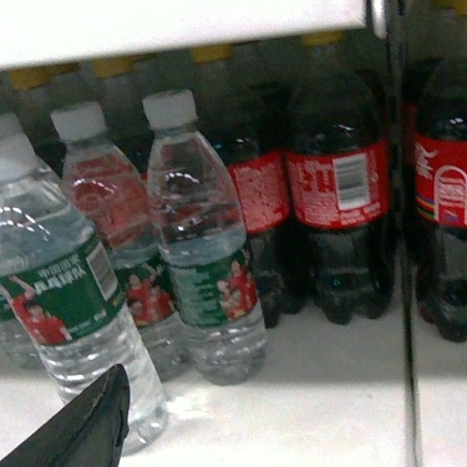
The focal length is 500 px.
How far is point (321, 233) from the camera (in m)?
0.388
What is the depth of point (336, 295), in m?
0.421
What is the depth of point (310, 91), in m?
0.356
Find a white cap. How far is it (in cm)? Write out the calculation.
Pixel: (172, 107)
Edge pixels: (146, 115), (193, 103)
Apparent size = √((193 − 146)² + (115 − 103)²) = 49 px
Actual size ≈ 3.1 cm
Depth = focal length × actual size ÷ apparent size = 500 × 3.1 ÷ 49 = 31.6 cm
